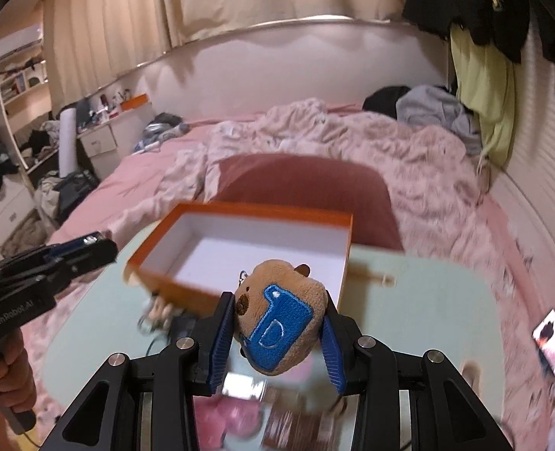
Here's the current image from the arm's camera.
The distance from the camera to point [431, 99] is 0.747 metres.
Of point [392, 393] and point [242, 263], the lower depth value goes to point [392, 393].
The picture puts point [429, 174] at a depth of 0.545 metres.
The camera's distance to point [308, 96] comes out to 1.156 metres.
